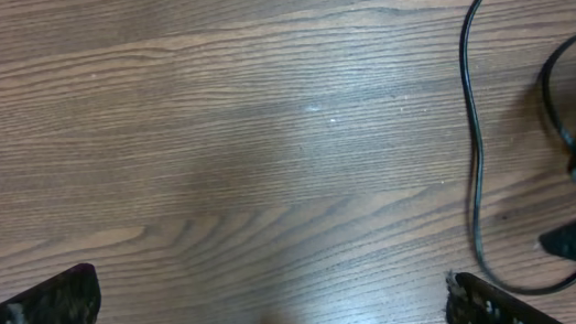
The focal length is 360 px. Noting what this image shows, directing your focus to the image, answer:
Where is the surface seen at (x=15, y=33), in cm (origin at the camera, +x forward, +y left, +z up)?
(30.8, 24.1, 11.4)

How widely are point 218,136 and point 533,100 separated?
27.3 cm

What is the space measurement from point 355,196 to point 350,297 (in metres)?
0.092

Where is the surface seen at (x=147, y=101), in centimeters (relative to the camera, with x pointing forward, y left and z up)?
(31.2, 12.4, 5.3)

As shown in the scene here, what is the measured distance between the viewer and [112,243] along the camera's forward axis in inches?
12.70

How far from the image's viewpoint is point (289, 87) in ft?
1.017

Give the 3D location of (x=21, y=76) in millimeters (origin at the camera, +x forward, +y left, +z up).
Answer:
(311, 238, 76)

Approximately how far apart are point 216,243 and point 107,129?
0.461ft

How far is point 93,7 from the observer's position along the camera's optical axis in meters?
0.306

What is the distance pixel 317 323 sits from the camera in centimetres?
32.8

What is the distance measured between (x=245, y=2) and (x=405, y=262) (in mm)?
268

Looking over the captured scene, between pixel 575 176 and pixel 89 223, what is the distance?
0.432m

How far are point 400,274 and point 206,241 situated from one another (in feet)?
0.580

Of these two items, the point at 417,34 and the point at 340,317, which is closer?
the point at 417,34

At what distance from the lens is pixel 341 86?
0.310m

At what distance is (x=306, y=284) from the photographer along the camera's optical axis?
12.78 inches

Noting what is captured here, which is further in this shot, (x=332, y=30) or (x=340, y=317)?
(x=340, y=317)

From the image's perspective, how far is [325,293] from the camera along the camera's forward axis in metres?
0.325

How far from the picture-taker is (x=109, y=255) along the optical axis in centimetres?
32.4

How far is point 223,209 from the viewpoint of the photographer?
319mm
